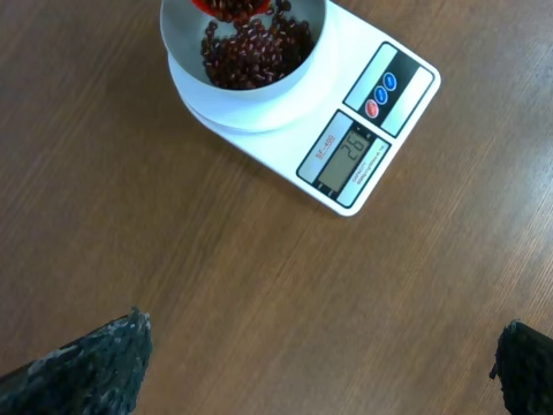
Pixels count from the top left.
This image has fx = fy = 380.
**Question:** In which lateral direction, left or right, does the bowl at (184,21) sit relative to the gripper?
**Answer:** Left

**Question:** In which lateral direction, left or right, does the display at (354,145) sit relative to the gripper?
**Answer:** Right

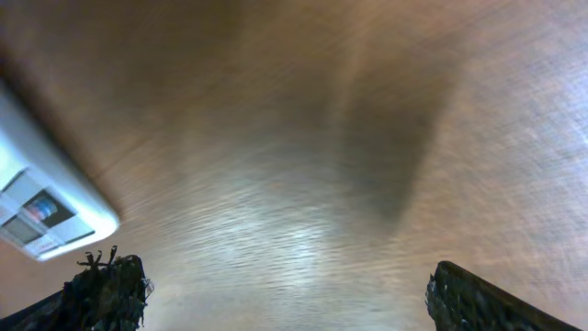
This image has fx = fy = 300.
**Question:** In which lateral direction, left or right, does the scale at (58,216) sit relative to the gripper?
**Answer:** Left

